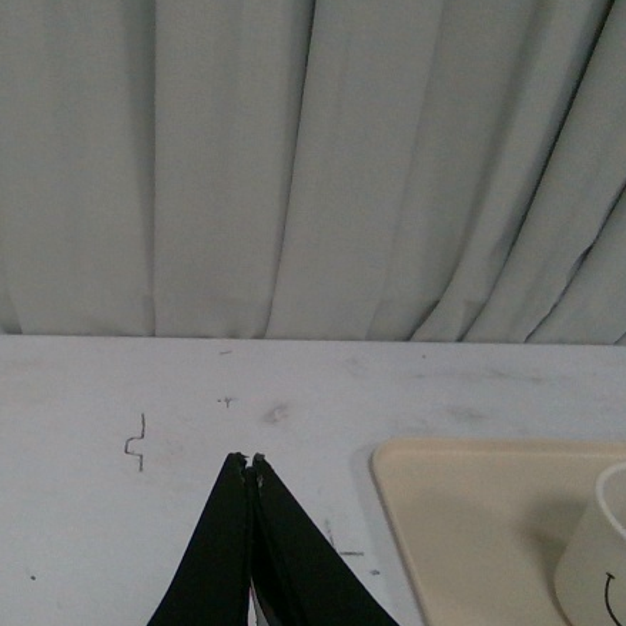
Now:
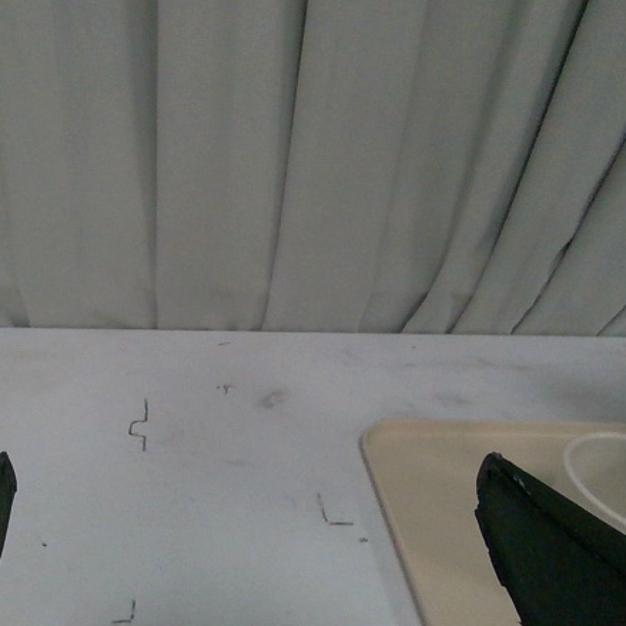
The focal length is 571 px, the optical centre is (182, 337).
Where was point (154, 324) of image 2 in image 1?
[152, 331]
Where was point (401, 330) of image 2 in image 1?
[410, 338]
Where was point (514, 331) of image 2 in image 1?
[528, 339]
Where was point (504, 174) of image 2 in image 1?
[523, 177]
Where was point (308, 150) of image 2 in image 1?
[316, 151]
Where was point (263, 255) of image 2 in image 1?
[266, 261]
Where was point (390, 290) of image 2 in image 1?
[399, 297]
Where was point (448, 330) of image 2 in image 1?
[459, 338]
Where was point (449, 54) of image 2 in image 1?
[468, 49]
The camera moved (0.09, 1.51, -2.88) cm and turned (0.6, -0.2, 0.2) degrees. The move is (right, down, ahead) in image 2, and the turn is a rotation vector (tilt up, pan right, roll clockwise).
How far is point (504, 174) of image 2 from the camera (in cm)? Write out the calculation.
Match in image 1: (523, 177)
Lens distortion: small
Without the rotation = (523, 177) rotated by (-0.6, 0.2, -0.2) degrees = (524, 182)
Parallax in x = 524 − 504 = 20 px
Pixels from centre = 524 − 182 = 342 px
Depth = (focal length × move right − pixels from centre × move ahead) / parallax = (571 × 0.09 − 342 × (-2.88)) / 20 = (51.39 − (-984.96)) / 20 = 1036.35 / 20 = 51.8 cm
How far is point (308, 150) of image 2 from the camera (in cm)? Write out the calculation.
Match in image 1: (316, 151)
Lens distortion: small
Without the rotation = (316, 151) rotated by (-0.6, 0.2, -0.2) degrees = (317, 157)
Parallax in x = 317 − 308 = 9 px, too small to triangulate
Depth ≈ 50.0 cm
